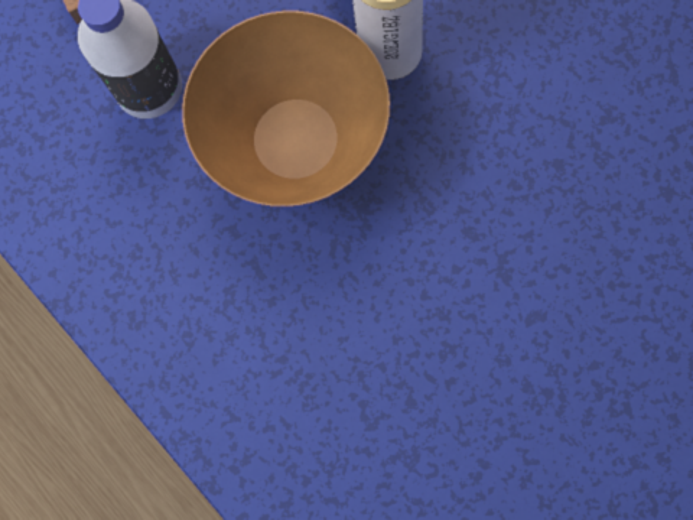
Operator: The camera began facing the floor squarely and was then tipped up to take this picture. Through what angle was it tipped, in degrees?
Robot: 14 degrees
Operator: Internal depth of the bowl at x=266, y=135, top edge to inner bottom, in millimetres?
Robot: 71 millimeters
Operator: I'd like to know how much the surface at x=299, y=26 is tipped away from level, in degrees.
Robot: 67 degrees
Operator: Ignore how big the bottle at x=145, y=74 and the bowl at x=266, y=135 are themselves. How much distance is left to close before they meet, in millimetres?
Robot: 28 millimeters
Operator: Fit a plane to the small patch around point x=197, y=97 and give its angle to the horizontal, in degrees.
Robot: 67 degrees
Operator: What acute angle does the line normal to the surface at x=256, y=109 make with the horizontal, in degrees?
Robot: 40 degrees
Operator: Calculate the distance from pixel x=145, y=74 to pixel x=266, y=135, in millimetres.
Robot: 115 millimeters
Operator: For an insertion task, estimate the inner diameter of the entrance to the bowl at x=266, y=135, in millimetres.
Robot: 156 millimeters
